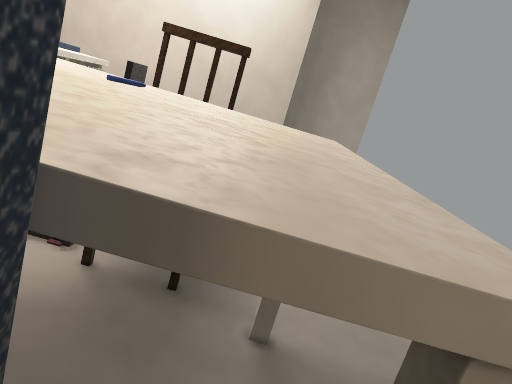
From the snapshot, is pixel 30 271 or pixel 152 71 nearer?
pixel 30 271

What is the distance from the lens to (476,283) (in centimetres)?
22.7

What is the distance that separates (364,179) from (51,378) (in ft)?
3.163

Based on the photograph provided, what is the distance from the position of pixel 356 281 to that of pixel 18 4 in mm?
191

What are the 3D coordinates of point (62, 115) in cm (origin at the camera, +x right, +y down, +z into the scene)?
(-17.4, -6.9, 35.6)

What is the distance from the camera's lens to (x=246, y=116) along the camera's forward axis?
3.973ft

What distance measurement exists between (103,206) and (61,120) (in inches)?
6.31

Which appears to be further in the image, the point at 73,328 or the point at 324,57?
the point at 324,57

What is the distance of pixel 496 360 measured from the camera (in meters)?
0.225

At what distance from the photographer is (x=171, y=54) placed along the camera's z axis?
4.395 metres

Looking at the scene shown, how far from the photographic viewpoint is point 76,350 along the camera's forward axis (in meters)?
1.138

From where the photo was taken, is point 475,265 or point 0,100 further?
point 475,265

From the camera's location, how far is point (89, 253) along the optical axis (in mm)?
1576

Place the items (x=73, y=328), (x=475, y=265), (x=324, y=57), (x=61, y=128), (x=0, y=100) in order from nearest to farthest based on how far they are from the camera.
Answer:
(x=0, y=100) < (x=475, y=265) < (x=61, y=128) < (x=73, y=328) < (x=324, y=57)

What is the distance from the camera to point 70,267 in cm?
154.6

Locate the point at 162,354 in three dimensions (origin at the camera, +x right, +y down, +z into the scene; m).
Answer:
(-0.289, 0.502, 1.225)

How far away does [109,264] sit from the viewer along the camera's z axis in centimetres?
165.3

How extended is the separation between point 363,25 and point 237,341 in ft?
14.730

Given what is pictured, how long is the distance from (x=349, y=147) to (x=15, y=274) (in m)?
5.211

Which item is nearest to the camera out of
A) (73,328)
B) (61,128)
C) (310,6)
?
(61,128)

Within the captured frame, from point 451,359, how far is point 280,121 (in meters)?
4.350

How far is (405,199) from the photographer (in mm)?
473

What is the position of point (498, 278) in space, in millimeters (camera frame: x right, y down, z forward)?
(154, 55, 251)
